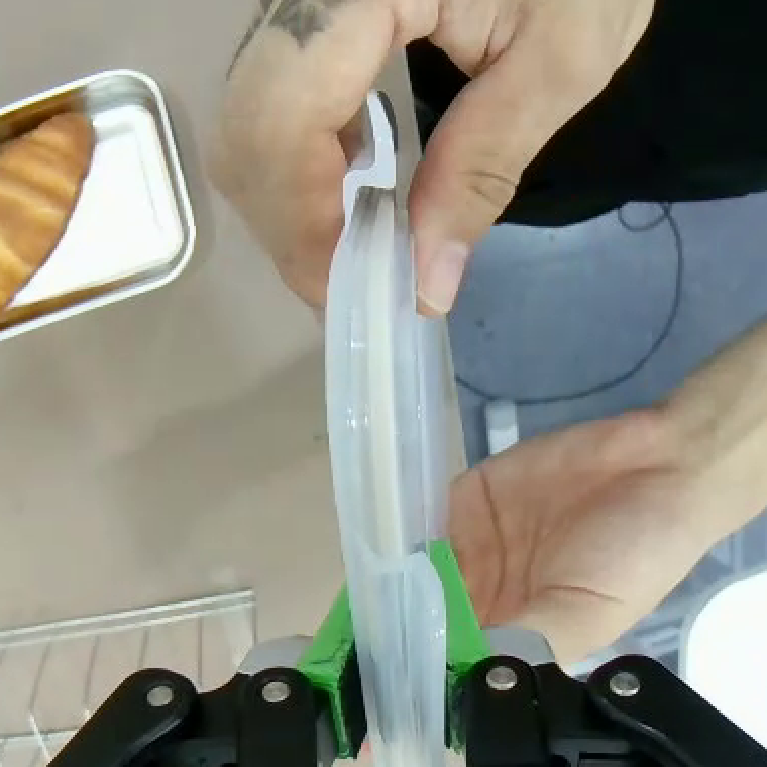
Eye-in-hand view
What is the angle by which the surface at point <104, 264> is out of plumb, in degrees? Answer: Approximately 89°
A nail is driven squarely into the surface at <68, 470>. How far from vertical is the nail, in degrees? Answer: Approximately 0°
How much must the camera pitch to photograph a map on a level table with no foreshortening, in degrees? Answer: Approximately 14°
